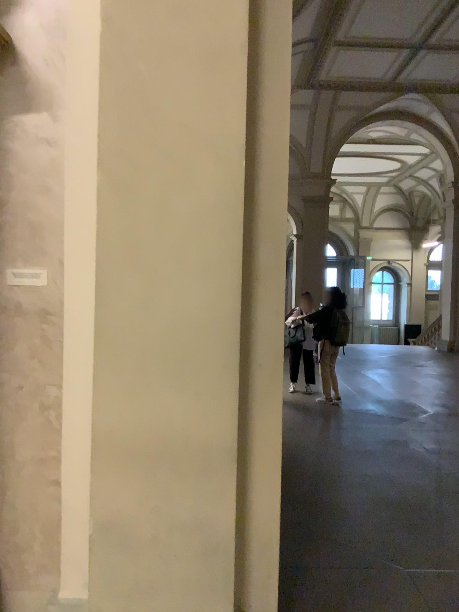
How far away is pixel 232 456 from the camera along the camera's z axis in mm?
1901

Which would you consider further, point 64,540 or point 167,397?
point 64,540

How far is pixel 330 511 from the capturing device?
141 inches

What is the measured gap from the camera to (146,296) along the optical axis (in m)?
1.88

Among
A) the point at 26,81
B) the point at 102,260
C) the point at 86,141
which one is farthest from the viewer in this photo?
the point at 26,81

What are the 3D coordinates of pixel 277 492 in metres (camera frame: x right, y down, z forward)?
(0.19, 0.78, 2.11)

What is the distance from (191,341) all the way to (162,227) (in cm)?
44

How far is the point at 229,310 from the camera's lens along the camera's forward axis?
74.3 inches

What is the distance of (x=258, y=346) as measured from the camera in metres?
2.08

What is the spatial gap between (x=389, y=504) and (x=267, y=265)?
8.47 feet

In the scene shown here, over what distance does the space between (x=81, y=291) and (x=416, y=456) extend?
3.98 meters

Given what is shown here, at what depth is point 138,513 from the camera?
1.90 meters

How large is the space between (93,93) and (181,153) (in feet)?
1.45

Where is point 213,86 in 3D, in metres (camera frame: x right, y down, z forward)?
(-0.06, -0.80, 1.86)

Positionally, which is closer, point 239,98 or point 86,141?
point 239,98

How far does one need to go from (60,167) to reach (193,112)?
28.2 inches

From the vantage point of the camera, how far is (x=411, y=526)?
11.2ft

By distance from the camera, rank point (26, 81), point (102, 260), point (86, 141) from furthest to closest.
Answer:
point (26, 81)
point (86, 141)
point (102, 260)

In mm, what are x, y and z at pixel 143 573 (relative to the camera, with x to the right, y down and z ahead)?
(-326, 1010, 1905)

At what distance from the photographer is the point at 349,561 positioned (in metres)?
2.94

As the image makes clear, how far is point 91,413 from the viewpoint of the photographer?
2.01 meters

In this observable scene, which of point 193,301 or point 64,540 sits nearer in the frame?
point 193,301

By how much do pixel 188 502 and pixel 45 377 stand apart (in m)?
0.86
